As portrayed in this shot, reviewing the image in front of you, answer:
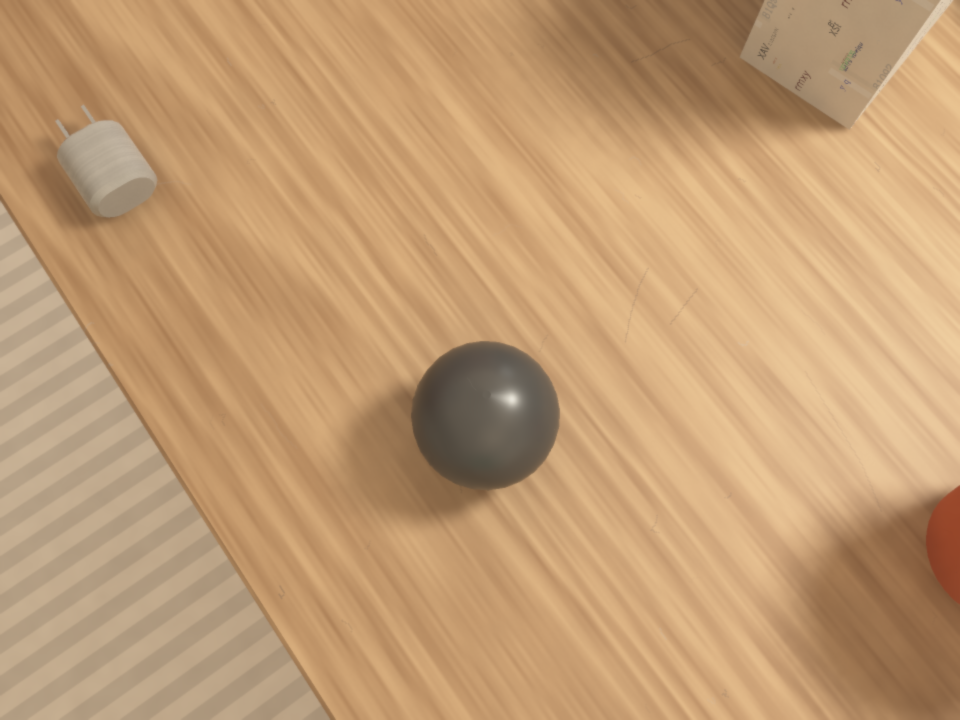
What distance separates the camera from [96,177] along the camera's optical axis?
392 millimetres

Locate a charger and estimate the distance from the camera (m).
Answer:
(106, 167), 0.393 m

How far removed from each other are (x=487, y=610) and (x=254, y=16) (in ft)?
0.973

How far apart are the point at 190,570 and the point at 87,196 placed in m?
0.927

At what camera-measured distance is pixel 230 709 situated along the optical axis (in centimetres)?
117.3

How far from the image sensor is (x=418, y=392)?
34.7 centimetres

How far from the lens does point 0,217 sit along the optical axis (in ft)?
4.539

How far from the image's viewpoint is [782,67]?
0.427m

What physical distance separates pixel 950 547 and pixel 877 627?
43 millimetres

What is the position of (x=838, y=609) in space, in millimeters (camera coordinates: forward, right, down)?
(363, 140, 97)

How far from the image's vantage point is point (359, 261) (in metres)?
0.407

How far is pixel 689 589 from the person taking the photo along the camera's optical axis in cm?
36.4

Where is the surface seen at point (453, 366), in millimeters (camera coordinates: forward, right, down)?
(339, -10, 2)

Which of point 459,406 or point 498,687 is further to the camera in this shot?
point 498,687

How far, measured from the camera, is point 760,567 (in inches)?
14.46

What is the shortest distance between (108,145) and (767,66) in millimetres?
297

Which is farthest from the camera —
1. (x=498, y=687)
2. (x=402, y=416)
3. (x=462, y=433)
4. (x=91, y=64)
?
(x=91, y=64)
